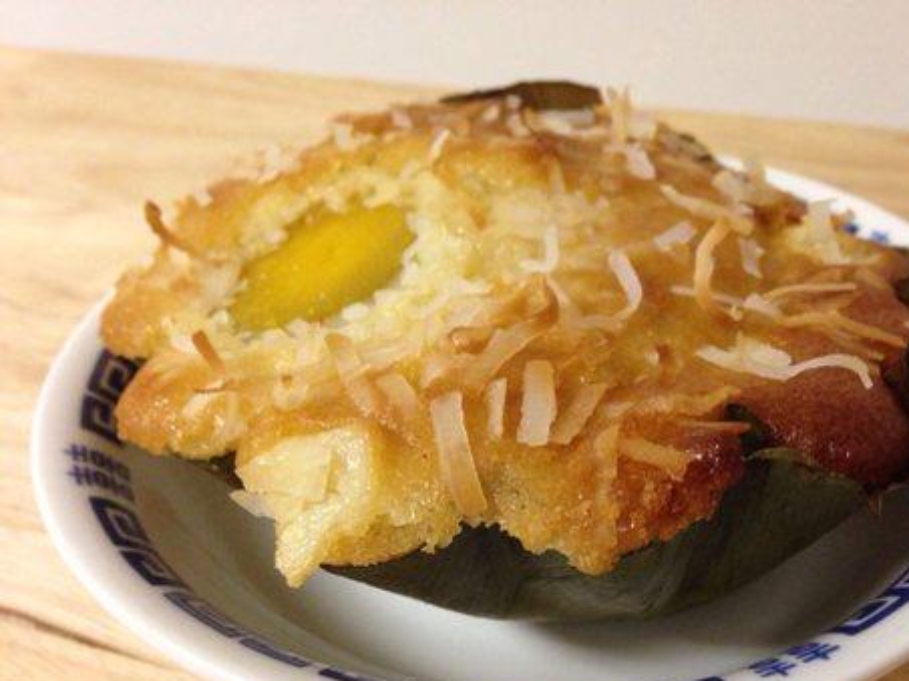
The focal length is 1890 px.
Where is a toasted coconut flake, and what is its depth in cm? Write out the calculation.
Pixel: (777, 360)
Edge pixels: (696, 352), (869, 370)
Size in pixels = √((869 - 696)² + (370 - 352)²) = 174 px
Actual size ≈ 2.8 cm
Distance from the camera = focal length · actual size / size in pixels = 1890 · 2.8 / 174 = 30.4 cm
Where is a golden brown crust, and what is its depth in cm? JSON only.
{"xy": [519, 300], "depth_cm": 31.2}
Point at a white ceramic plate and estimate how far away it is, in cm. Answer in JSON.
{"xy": [548, 671], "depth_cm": 32.0}
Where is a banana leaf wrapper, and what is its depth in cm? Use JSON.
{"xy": [702, 547], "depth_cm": 30.4}
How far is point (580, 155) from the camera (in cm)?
35.6
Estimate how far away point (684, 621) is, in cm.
32.6
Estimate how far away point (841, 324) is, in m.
0.317
